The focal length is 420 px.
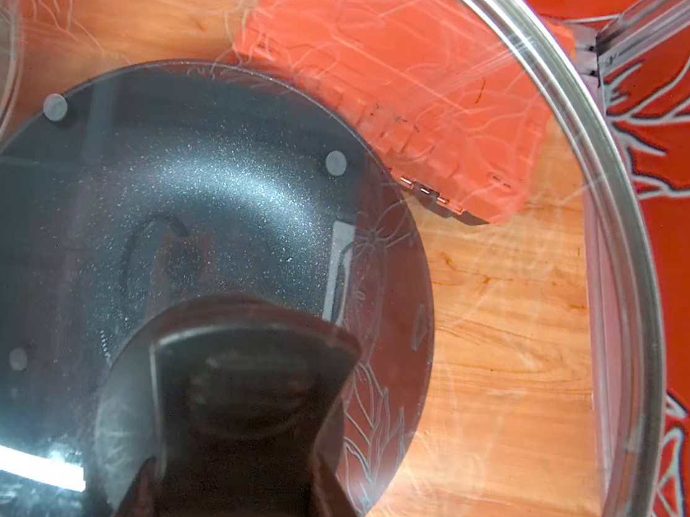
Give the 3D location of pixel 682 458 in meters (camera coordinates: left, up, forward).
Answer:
(-0.280, -0.162, 0.460)

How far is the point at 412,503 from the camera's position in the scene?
365 mm

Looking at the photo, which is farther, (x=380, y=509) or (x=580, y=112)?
(x=380, y=509)

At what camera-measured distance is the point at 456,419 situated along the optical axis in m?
0.394

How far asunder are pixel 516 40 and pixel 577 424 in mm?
383

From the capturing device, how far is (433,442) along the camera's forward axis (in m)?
0.382

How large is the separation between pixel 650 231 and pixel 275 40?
16.91 inches

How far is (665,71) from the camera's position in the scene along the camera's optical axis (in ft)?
1.762

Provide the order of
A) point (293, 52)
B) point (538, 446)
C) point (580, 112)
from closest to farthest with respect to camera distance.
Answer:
point (580, 112), point (293, 52), point (538, 446)

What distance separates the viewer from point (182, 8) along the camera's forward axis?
369 mm

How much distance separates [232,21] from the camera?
0.384m

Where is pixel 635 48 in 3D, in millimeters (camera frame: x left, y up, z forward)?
(-311, 222, 560)

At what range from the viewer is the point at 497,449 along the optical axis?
40.3cm

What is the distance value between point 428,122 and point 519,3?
0.737ft

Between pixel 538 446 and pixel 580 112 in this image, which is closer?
pixel 580 112

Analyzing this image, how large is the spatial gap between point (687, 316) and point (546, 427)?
169 mm

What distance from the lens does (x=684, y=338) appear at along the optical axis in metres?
0.478

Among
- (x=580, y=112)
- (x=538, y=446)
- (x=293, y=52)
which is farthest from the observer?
(x=538, y=446)

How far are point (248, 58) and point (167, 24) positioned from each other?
0.115 m

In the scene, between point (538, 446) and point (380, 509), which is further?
point (538, 446)

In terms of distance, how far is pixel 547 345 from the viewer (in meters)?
0.442

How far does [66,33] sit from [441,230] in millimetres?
388

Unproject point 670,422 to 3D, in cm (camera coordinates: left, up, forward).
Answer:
(-28.1, -13.7, 47.4)
